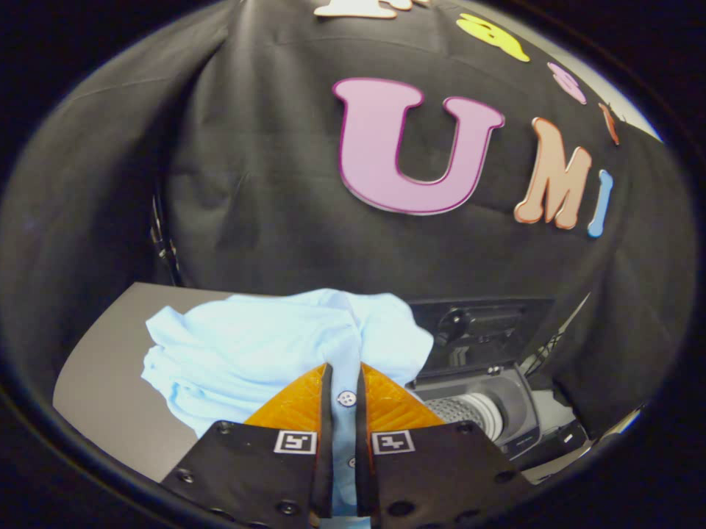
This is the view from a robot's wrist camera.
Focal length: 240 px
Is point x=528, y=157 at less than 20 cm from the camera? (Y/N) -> N
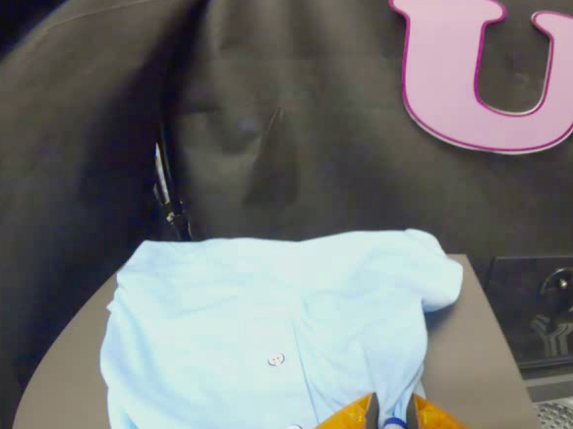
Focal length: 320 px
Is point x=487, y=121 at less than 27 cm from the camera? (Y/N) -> N
